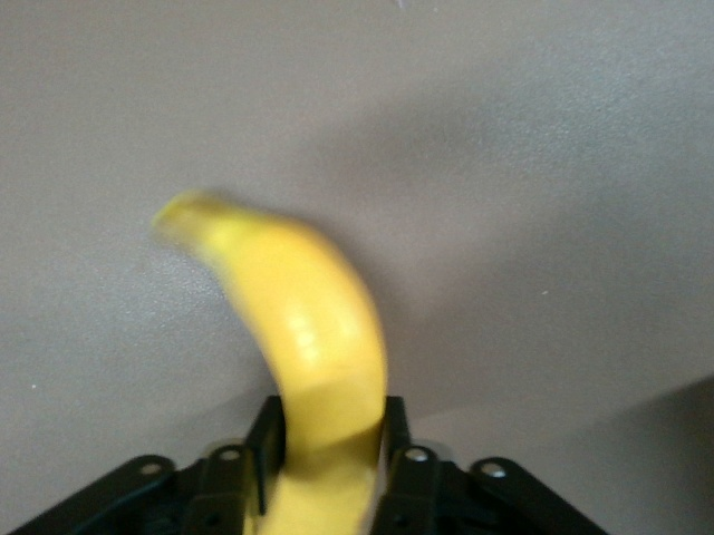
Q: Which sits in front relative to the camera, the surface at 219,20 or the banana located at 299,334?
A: The banana located at 299,334
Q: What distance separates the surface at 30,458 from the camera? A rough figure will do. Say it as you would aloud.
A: One hundred eighty millimetres
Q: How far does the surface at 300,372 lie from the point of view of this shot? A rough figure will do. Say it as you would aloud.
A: One hundred thirty-four millimetres
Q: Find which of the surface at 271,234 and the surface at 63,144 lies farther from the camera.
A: The surface at 63,144
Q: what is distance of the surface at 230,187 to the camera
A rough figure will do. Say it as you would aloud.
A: One hundred sixty-four millimetres
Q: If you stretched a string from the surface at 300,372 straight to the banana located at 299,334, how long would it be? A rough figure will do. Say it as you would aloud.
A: Twelve millimetres
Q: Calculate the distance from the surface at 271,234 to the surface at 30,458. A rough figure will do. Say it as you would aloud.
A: One hundred forty-seven millimetres
